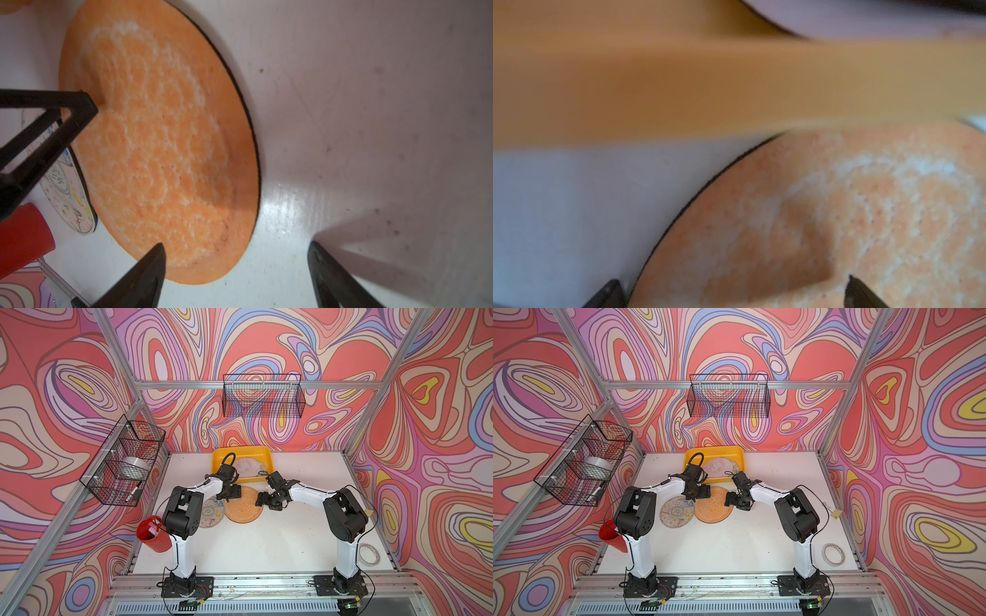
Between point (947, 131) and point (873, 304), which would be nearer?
point (873, 304)

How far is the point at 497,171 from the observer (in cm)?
8.2

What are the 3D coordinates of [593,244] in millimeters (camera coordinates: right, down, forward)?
(-52, 30, 91)

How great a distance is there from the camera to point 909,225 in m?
0.114

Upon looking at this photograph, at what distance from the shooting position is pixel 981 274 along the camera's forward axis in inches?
4.89

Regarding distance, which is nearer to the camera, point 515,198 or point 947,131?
point 515,198

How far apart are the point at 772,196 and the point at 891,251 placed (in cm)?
5.8

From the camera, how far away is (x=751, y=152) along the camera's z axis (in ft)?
0.317

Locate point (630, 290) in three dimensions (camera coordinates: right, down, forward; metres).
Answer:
(-0.041, 0.048, 0.096)

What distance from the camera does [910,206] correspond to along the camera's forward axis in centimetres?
11.2

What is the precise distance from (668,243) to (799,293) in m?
0.057

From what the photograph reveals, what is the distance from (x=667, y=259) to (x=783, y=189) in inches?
1.95

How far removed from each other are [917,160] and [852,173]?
29 mm

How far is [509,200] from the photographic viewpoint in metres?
0.084

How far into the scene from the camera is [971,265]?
122 millimetres

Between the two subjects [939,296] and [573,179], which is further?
[939,296]

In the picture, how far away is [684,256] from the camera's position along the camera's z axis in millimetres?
96

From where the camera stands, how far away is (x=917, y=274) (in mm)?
117

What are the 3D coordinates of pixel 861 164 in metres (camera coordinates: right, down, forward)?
(0.049, 0.004, 0.106)

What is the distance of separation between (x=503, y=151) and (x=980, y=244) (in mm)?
195
